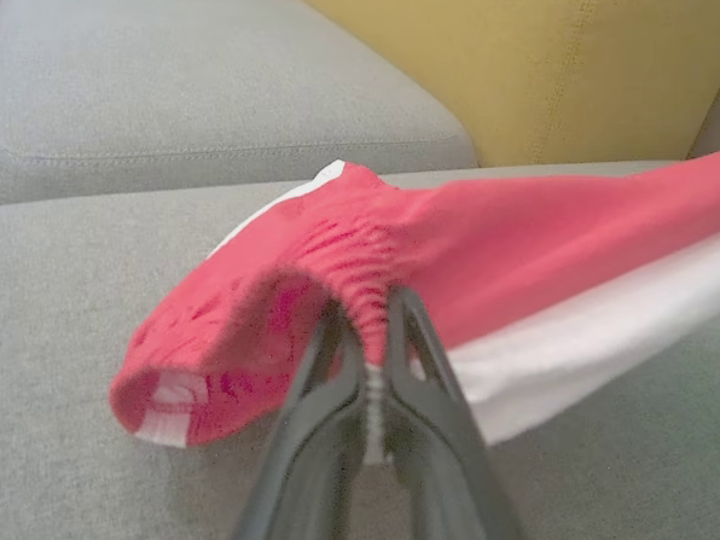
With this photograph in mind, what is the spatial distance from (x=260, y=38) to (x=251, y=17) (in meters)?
0.118

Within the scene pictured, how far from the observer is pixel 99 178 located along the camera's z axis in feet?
1.804

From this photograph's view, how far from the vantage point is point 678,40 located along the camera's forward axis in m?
0.679

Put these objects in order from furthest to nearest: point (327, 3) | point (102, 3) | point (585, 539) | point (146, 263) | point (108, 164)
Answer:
1. point (327, 3)
2. point (102, 3)
3. point (108, 164)
4. point (146, 263)
5. point (585, 539)

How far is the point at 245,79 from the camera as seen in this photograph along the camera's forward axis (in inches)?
26.70

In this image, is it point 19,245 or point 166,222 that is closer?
point 19,245

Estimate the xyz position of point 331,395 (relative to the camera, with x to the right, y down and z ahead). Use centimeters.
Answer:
(-0.4, 1.7, 8.0)

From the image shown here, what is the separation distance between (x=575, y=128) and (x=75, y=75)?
57.7cm

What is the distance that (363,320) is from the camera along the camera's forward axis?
97 millimetres

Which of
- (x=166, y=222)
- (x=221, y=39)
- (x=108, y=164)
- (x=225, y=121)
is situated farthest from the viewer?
(x=221, y=39)

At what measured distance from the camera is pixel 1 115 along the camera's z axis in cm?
58.4

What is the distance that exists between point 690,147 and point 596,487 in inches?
28.75

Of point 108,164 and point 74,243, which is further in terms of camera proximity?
point 108,164

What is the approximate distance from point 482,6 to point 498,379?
0.737 meters

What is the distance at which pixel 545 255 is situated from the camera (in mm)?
151

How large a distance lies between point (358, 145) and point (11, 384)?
465 mm

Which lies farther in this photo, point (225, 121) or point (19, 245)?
point (225, 121)

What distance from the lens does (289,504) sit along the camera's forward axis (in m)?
0.064

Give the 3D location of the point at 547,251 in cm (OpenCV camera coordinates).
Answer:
(4.9, -0.5, 15.2)

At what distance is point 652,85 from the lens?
0.706 meters

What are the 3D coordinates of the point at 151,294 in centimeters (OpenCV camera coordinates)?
(-11.2, 1.3, 32.2)

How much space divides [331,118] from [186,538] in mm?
519

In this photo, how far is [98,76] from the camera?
636 mm
